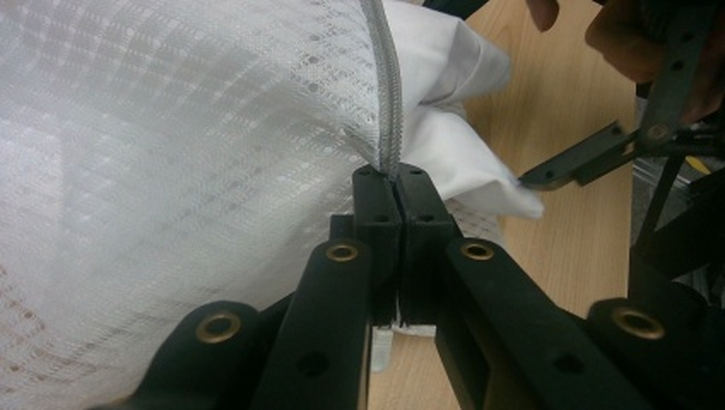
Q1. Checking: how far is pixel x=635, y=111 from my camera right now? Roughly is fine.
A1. about 297 mm

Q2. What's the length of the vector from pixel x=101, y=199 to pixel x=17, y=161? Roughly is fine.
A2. about 44 mm

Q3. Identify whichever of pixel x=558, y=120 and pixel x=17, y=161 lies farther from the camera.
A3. pixel x=558, y=120

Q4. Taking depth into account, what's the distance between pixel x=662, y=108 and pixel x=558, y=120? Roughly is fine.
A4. about 126 mm

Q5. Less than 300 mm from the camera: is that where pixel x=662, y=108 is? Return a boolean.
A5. true

